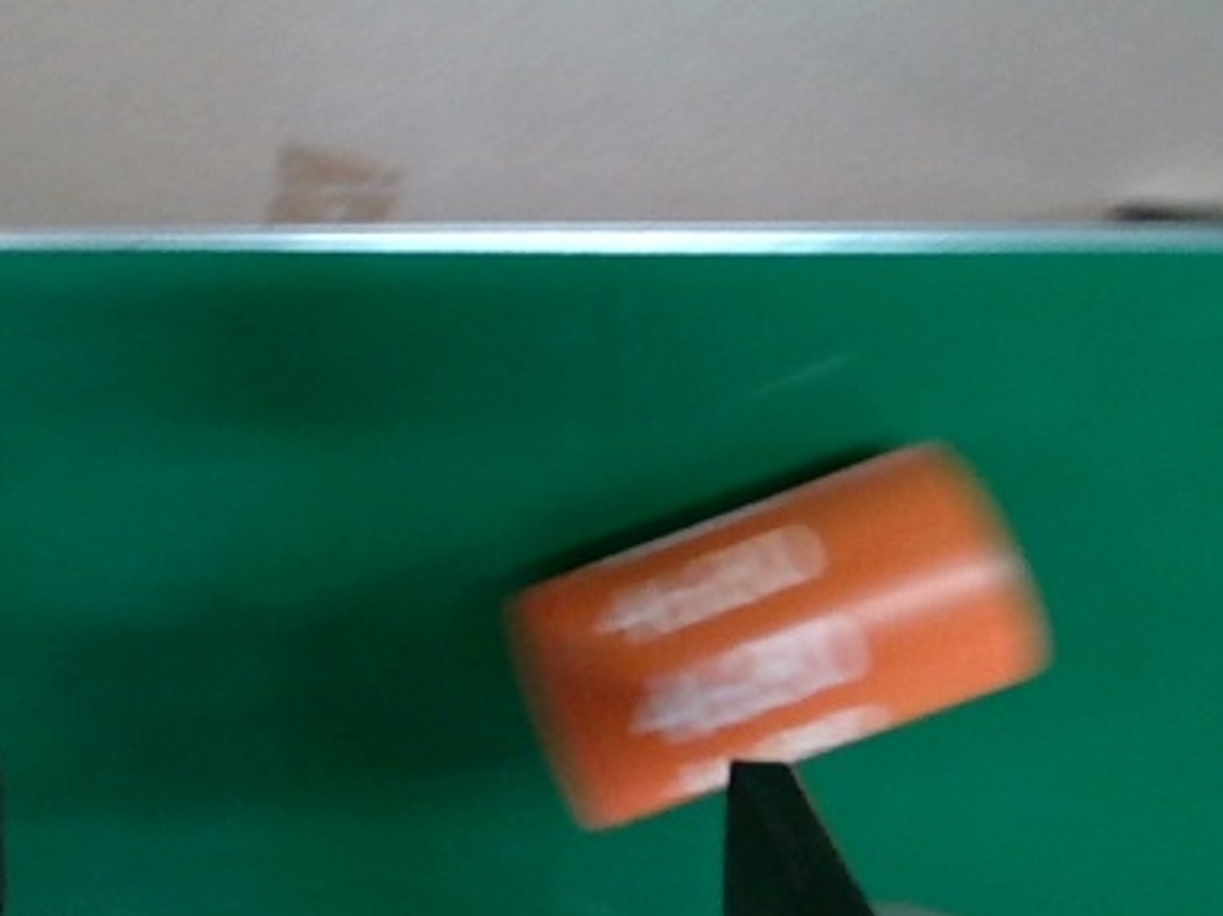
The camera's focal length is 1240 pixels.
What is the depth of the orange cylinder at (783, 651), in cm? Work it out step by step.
Real span ≈ 4.3 cm
Edges: (733, 512), (819, 750)
Span in the image = √((819 - 733)² + (750 - 512)²) = 253 px
Distance from the camera = focal length · real span / span in the image = 1240 · 4.3 / 253 = 21.1 cm
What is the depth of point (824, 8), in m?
0.288
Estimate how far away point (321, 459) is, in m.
0.237
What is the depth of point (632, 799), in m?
0.214
